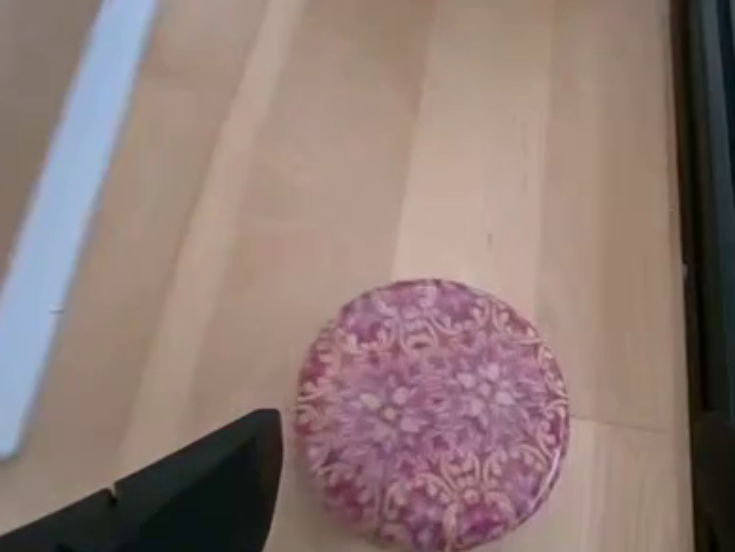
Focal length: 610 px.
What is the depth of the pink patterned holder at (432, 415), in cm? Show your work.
Actual size ≈ 6.2 cm
Opposite edges: (294, 416), (568, 416)
Apparent size = 568 - 294 = 274 px
Depth = focal length * actual size / apparent size = 610 * 6.2 / 274 = 13.8 cm
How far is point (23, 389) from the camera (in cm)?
15.3
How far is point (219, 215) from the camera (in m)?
0.18
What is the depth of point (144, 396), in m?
0.16
